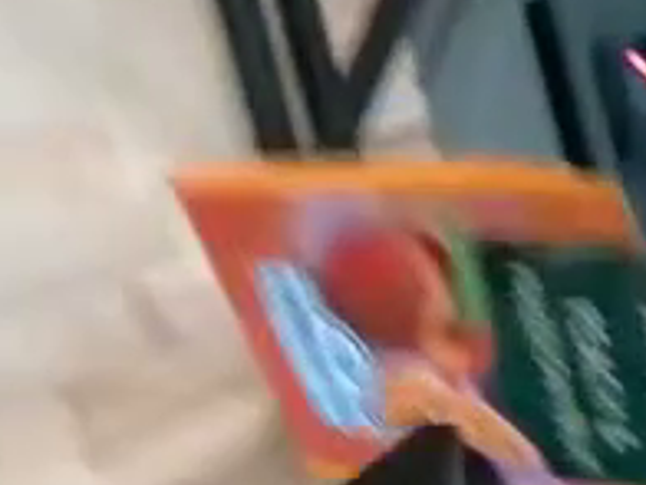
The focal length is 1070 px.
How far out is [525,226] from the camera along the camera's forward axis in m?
0.138

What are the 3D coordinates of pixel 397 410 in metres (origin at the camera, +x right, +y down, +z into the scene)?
(0.012, 0.027, 0.171)

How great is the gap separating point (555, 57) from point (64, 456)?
55.7 centimetres

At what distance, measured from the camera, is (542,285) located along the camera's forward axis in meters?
0.142

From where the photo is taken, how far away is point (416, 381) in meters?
0.165

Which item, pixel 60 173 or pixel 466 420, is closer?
pixel 466 420

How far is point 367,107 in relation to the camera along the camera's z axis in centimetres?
65.3

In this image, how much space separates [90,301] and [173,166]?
0.325 feet

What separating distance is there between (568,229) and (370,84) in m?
0.515

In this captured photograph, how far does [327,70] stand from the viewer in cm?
73.1

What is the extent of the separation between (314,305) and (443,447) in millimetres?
72

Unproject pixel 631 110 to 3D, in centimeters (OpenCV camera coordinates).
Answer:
(27.6, -11.9, 92.9)

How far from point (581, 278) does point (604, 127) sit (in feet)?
2.711

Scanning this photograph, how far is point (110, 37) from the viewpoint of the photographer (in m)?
0.630

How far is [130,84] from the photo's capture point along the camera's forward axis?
2.082ft

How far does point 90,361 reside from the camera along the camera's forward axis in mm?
587

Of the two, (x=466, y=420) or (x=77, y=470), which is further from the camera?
(x=77, y=470)

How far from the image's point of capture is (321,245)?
0.531ft

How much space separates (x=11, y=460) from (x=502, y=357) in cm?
43.9

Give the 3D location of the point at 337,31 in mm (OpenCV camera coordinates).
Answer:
(14, -147, 761)
